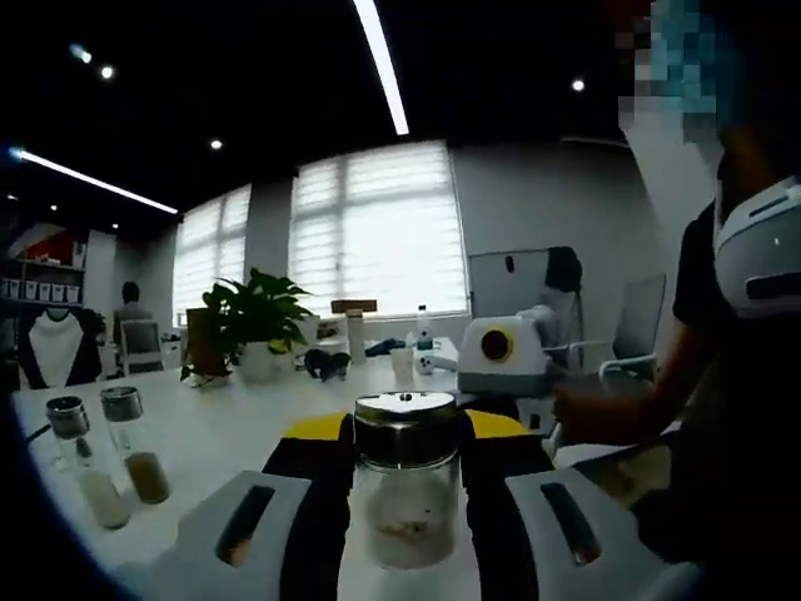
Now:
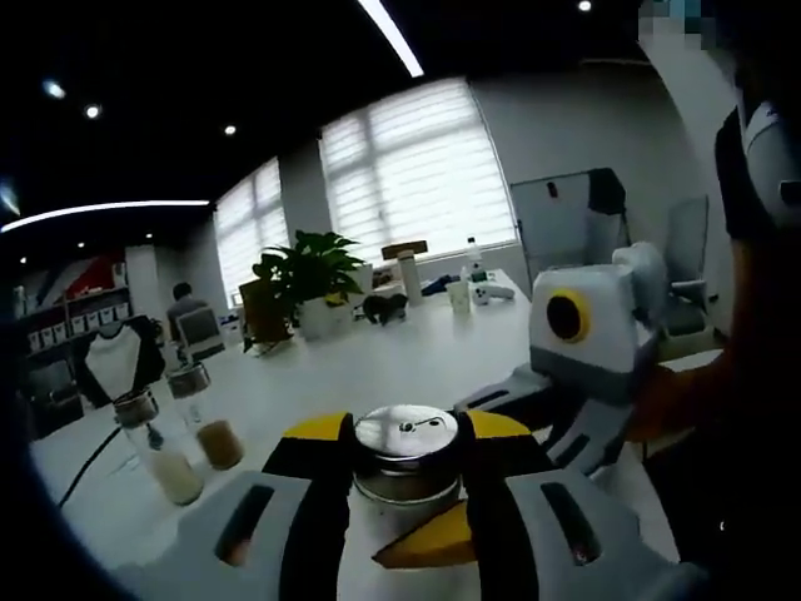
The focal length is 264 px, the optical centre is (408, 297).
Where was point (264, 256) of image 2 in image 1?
[216, 286]
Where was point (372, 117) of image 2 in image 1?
[349, 166]
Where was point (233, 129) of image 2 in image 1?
[219, 144]
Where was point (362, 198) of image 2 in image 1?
[322, 246]
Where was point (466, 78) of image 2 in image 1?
[446, 143]
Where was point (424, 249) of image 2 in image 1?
[374, 309]
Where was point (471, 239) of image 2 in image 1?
[422, 307]
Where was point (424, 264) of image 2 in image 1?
[372, 323]
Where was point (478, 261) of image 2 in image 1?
[426, 328]
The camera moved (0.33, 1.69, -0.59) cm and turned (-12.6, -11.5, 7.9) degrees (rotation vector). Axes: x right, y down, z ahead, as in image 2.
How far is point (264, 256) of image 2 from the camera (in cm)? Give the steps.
In image 1: (216, 286)
Lens distortion: too large to triangulate
Estimated depth ≈ 77.7 cm
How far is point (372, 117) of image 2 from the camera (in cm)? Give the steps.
In image 1: (349, 166)
Lens distortion: too large to triangulate
Estimated depth ≈ 223.1 cm
